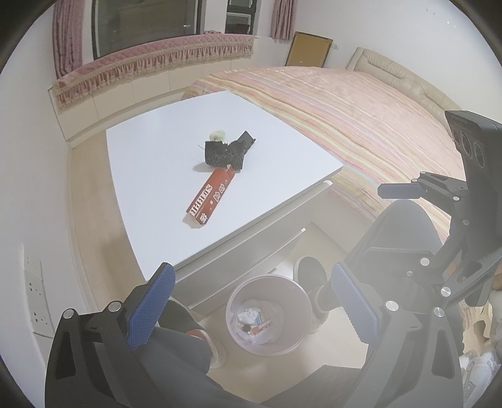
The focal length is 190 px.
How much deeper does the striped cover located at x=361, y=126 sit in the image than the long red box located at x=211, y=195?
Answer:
roughly 38.1 centimeters
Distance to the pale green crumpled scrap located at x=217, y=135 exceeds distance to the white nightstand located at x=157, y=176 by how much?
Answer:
roughly 4.1 centimeters
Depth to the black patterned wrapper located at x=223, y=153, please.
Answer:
roughly 25.4 centimeters
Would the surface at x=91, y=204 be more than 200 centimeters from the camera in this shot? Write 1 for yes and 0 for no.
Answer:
0
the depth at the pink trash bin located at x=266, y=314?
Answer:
roughly 56.9 centimeters
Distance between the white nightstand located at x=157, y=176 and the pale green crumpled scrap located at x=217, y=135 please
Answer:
roughly 11.6 centimeters
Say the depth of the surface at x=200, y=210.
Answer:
roughly 20.9 centimeters
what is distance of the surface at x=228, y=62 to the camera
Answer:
roughly 147.3 centimeters
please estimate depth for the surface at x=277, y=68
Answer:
roughly 99.6 centimeters
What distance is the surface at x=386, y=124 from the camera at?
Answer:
roughly 68.5 centimeters
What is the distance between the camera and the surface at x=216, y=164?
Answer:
roughly 26.1 centimeters
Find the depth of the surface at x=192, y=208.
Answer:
roughly 20.8 centimeters
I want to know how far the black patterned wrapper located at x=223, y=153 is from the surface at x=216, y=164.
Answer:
roughly 1.8 centimeters
